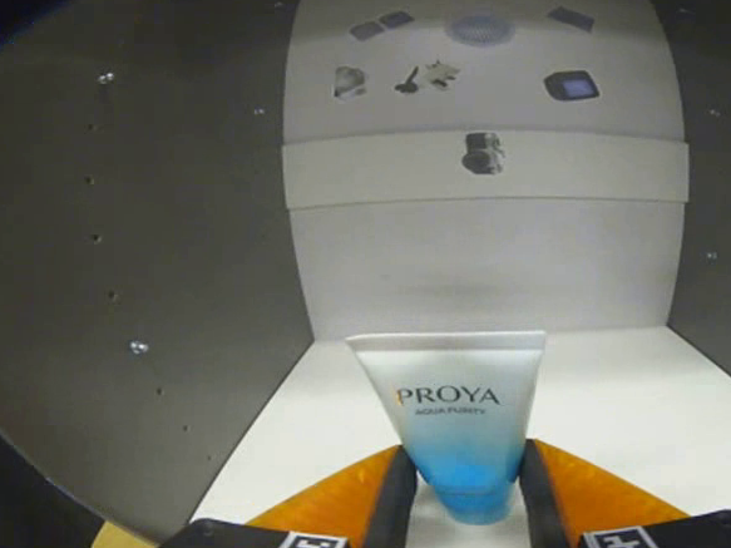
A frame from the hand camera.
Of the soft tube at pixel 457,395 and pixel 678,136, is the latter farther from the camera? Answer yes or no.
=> yes
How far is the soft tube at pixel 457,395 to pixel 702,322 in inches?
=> 12.2 inches
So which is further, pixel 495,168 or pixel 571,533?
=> pixel 495,168
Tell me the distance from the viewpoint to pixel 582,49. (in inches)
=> 11.6 inches
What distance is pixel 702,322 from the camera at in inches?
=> 10.2 inches
